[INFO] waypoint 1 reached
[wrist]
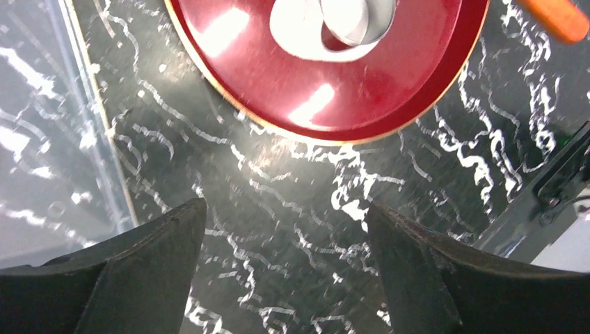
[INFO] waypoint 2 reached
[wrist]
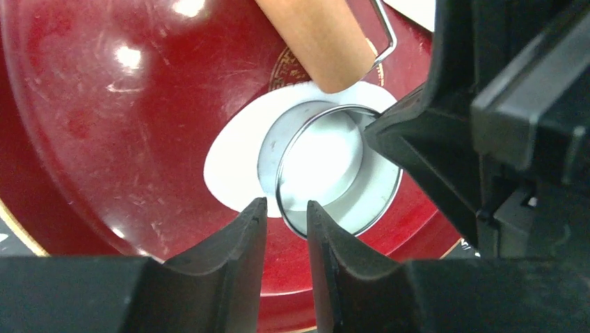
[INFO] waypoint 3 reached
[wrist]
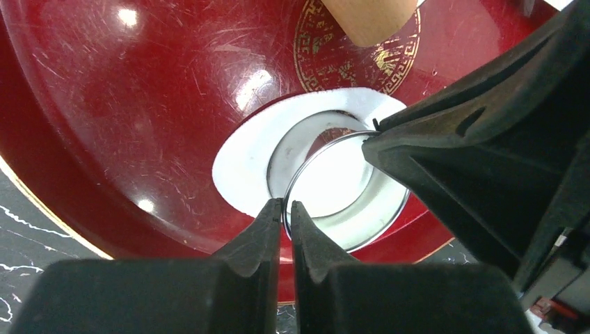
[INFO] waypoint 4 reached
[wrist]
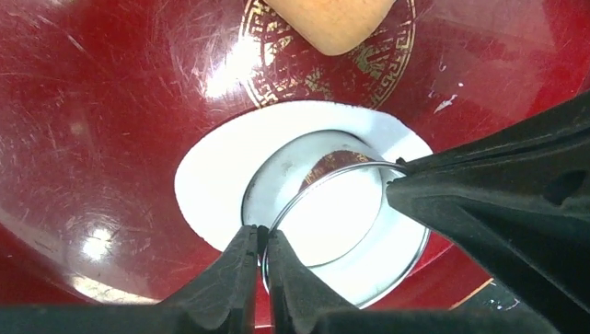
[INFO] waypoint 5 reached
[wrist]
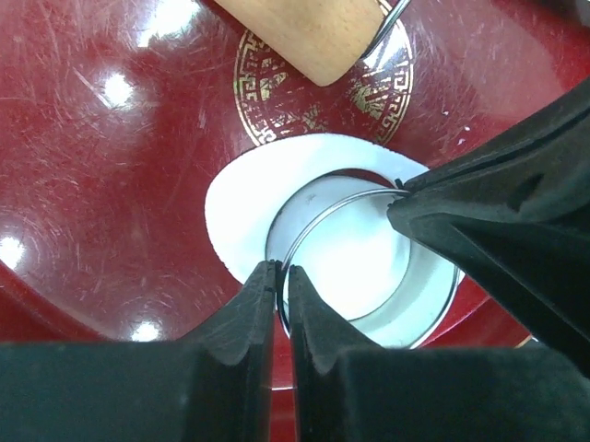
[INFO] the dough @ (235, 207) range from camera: 15.3 cm.
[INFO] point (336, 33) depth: 11.4 cm.
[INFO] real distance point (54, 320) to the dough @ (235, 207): 8.2 cm.
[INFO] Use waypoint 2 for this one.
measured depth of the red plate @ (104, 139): 13.6 cm.
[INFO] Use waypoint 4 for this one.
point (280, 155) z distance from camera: 15.5 cm.
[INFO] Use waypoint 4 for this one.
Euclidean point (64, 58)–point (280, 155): 8.0 cm.
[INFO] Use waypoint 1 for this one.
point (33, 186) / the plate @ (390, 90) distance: 32.6 cm.
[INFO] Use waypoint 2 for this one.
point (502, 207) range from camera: 6.9 cm.
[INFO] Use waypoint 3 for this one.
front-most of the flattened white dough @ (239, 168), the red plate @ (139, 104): The red plate.
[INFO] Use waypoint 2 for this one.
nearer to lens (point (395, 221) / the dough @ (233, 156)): The dough @ (233, 156).
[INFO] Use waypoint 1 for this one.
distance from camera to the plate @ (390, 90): 30.6 cm.
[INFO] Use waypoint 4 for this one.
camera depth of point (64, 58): 11.6 cm.
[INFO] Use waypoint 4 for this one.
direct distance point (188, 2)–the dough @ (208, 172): 6.0 cm.
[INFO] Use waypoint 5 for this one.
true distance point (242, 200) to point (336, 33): 6.7 cm.
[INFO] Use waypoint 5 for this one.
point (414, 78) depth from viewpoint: 15.5 cm.
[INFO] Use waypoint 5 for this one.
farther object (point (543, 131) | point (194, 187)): Point (194, 187).
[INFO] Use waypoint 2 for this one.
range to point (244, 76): 14.7 cm.
